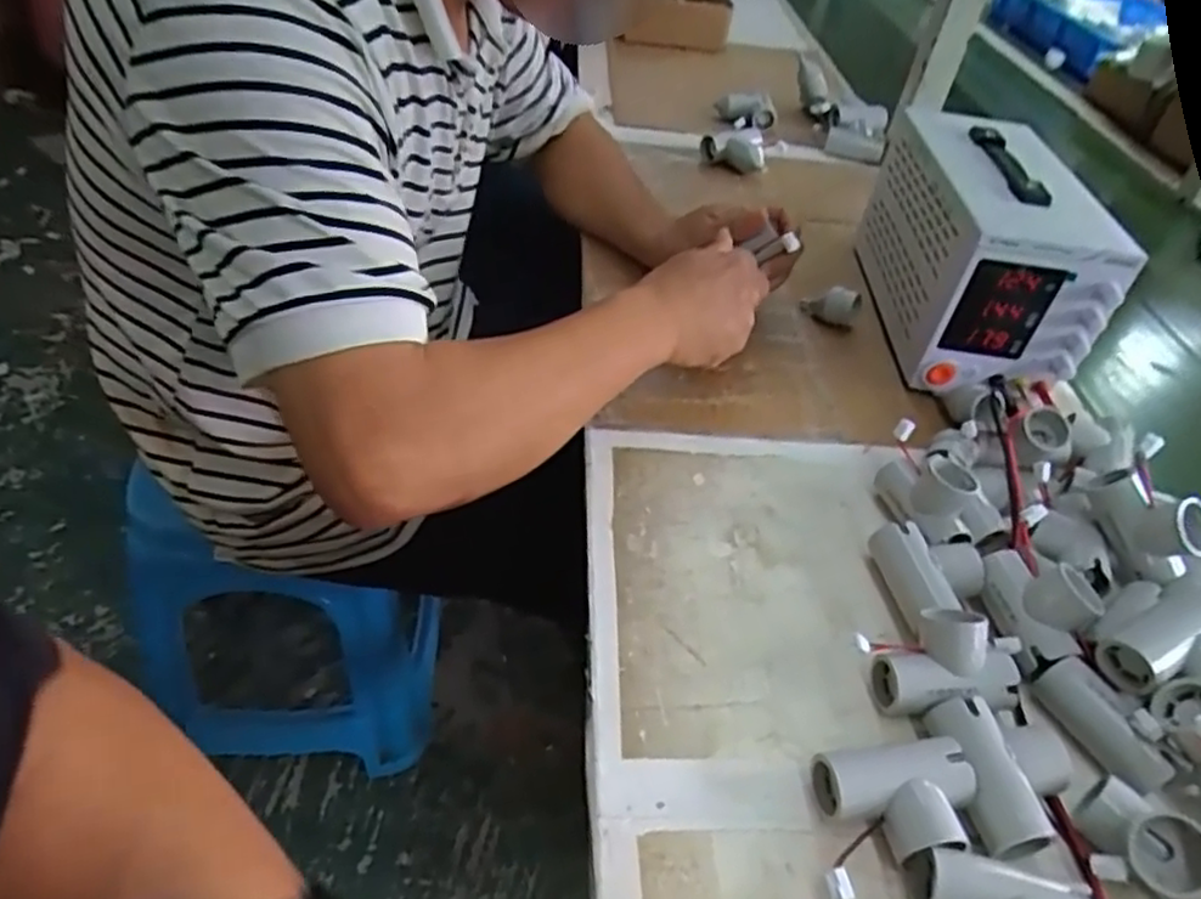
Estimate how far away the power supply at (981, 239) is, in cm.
71.7
